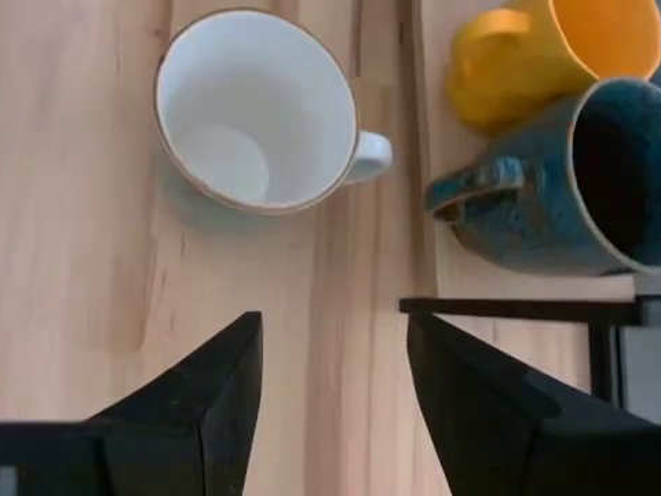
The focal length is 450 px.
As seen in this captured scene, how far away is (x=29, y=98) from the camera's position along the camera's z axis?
0.858 ft

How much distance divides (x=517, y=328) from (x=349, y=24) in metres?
0.291

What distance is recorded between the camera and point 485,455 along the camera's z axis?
0.073 m

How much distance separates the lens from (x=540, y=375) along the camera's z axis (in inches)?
2.92

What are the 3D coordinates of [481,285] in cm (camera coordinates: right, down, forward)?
(10.7, 2.7, 32.7)

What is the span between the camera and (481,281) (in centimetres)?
32.7

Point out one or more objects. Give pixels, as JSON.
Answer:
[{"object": "mug", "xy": [254, 110]}]

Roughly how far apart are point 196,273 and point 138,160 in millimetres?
83

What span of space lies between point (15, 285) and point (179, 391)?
0.803 feet

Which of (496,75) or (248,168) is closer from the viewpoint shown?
(496,75)

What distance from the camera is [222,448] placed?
0.221 feet

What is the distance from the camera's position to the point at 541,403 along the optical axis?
6.4 centimetres

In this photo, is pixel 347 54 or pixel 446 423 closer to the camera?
pixel 446 423

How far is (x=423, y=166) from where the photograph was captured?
329 millimetres

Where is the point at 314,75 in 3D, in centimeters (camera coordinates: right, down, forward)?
(-0.8, -8.7, 22.5)

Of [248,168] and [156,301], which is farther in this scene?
[248,168]

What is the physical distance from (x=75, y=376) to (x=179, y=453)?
250 mm

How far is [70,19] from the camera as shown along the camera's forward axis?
0.908 ft
